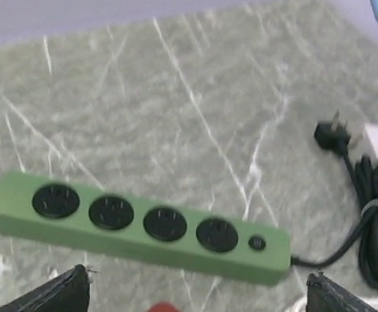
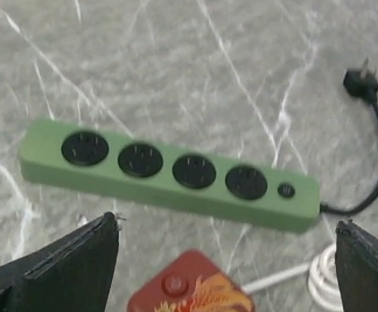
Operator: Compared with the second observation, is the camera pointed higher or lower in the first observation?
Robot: higher
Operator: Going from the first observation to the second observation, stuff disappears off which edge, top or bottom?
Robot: top
